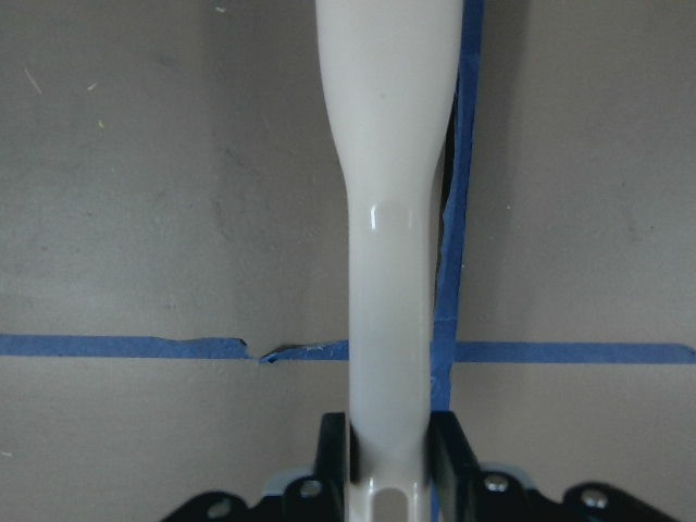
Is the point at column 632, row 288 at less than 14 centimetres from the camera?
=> no
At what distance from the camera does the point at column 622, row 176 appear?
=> I'd estimate 19.2 centimetres.
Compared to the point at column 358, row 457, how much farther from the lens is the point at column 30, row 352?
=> Looks like 7.5 centimetres.
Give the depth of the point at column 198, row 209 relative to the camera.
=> The point at column 198, row 209 sits about 19.6 centimetres away.
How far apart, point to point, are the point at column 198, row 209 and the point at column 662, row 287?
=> About 19.0 centimetres apart.
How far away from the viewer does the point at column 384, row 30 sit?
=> The camera is 12.7 centimetres from the point at column 384, row 30.
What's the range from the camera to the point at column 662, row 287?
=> 20.7 centimetres.
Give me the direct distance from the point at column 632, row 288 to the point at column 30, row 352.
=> Roughly 25.4 centimetres.
